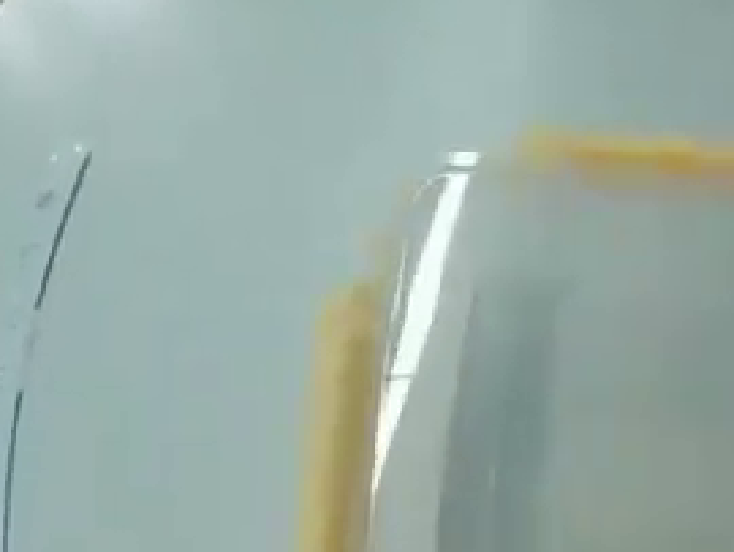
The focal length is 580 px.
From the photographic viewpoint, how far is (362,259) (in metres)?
0.250

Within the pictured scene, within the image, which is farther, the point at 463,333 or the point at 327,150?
the point at 327,150

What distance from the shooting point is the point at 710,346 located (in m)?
0.179

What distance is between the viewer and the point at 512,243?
225mm

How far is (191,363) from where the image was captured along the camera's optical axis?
27.0cm

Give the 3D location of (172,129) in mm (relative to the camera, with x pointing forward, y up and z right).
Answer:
(351, 98, -129)

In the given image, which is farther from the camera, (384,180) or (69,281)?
(69,281)

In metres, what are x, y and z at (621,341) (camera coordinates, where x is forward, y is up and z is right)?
(0.193, -0.022, 0.092)

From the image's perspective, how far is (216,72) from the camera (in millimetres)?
357

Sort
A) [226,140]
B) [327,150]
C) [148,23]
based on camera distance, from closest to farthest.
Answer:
[327,150]
[226,140]
[148,23]

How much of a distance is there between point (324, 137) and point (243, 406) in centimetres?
13.5

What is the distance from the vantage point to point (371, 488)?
21.0 centimetres

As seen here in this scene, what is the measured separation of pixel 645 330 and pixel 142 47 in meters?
0.431

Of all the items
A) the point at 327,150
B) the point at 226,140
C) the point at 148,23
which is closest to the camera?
the point at 327,150

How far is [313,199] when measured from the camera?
27.5cm

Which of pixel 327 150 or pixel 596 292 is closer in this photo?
pixel 596 292

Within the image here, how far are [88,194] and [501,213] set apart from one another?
0.290 meters

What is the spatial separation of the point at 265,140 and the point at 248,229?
0.055 metres

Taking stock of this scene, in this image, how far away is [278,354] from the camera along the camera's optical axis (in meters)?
0.250

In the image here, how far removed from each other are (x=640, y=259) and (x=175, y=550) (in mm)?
240

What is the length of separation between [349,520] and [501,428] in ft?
0.230

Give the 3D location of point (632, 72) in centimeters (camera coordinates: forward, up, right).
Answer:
(23.8, 10.2, 11.3)

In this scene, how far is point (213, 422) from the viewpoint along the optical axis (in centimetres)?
25.3
